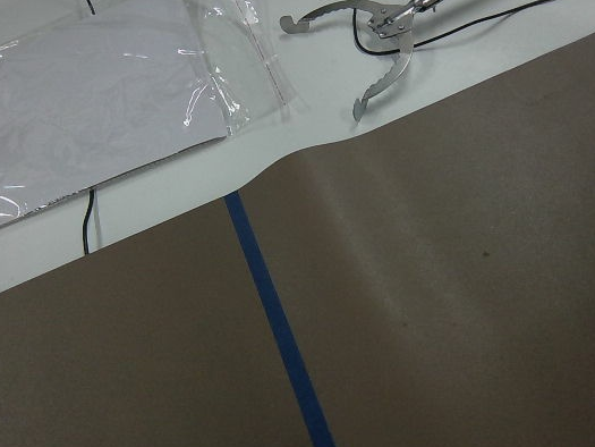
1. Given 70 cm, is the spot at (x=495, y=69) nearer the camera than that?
yes
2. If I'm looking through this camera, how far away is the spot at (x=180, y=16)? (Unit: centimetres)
The camera is 64.7 cm from the spot at (x=180, y=16).
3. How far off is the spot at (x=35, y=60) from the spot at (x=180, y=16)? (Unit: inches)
Somewhere around 7.4 in.
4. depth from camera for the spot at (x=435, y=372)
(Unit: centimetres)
26.3 cm from the camera.
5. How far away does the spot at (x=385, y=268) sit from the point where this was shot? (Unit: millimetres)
298 mm, roughly.
